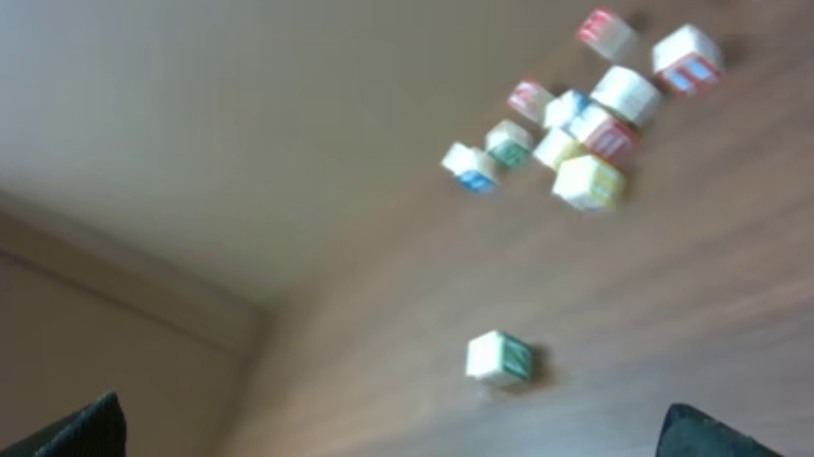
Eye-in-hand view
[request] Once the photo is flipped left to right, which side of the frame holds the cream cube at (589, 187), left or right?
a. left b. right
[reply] a. left
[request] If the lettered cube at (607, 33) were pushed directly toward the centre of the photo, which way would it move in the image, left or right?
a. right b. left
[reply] b. left
